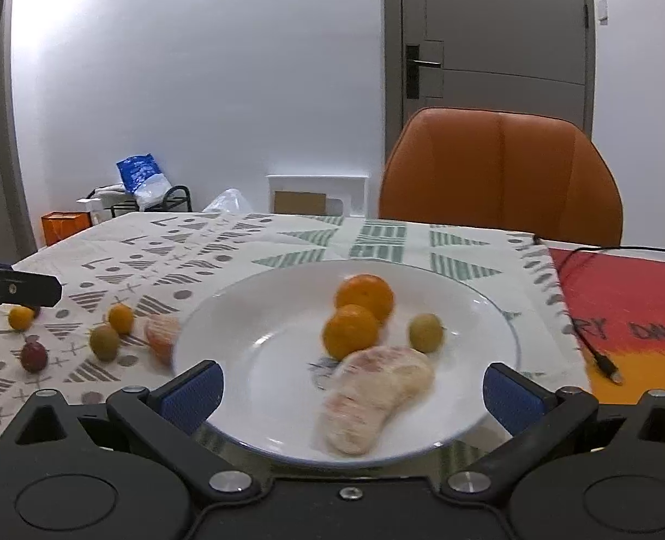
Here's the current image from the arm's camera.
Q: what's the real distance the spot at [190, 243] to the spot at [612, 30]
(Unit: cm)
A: Approximately 155.3 centimeters.
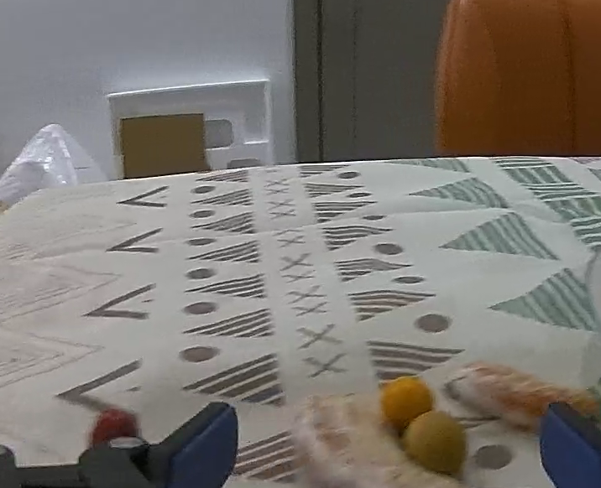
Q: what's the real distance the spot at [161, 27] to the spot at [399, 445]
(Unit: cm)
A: Approximately 157.7 centimeters.
